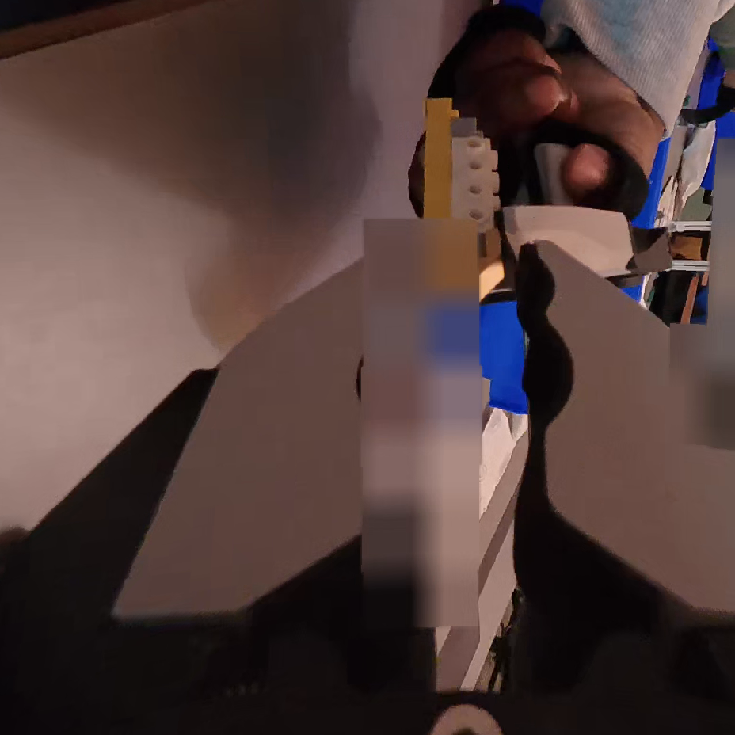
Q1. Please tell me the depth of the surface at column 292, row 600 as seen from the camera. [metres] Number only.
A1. 0.069

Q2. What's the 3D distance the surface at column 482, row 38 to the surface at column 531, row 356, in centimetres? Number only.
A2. 17.3

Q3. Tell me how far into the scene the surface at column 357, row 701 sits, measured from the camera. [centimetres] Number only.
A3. 5.6

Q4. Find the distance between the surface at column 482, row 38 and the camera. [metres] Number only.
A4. 0.224

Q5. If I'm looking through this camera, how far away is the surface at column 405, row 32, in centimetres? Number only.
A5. 30.1

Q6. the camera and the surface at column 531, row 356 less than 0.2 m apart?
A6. Yes

